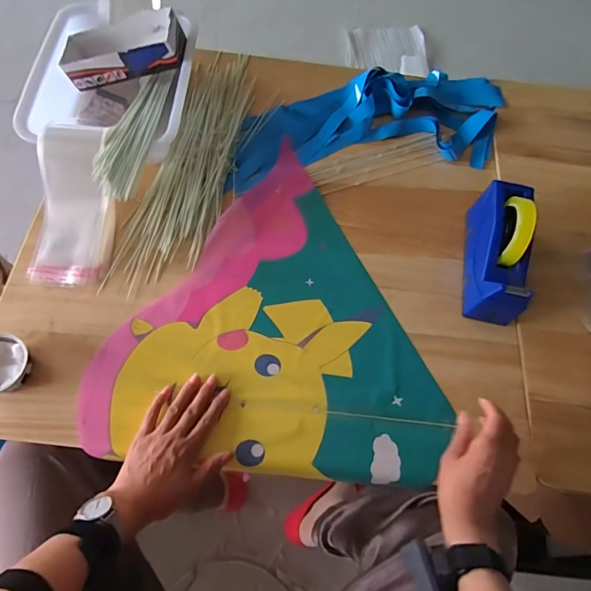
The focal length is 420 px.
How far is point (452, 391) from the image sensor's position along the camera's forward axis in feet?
2.030

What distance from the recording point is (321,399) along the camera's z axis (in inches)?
23.17

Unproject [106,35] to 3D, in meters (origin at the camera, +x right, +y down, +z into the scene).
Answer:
(-0.351, -0.482, 0.783)

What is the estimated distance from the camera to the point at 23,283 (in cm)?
63.5

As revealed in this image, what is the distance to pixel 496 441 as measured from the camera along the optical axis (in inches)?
19.55

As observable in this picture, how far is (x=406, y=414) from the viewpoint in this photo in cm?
59.5

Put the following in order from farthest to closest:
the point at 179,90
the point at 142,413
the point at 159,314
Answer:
the point at 179,90
the point at 159,314
the point at 142,413

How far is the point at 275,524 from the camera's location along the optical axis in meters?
1.016

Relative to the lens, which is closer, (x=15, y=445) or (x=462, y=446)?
(x=462, y=446)

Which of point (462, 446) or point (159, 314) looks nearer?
point (462, 446)

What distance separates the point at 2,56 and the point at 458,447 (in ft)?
6.580

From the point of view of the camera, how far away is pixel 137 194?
71.0cm

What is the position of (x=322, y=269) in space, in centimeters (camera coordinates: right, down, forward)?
(4.3, -4.1, 67.8)

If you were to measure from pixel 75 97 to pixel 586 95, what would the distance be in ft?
3.440

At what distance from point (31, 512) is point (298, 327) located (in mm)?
440

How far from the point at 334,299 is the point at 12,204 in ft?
4.262

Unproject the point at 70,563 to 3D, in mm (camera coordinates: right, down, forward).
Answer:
(-211, 251, 397)

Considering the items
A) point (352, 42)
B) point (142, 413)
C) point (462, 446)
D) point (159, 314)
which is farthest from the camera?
point (352, 42)

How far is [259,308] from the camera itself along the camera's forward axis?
646 millimetres

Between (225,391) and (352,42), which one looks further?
(352,42)

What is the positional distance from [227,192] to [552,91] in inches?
29.51

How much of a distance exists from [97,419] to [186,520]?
55.2cm

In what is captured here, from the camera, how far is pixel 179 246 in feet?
2.199
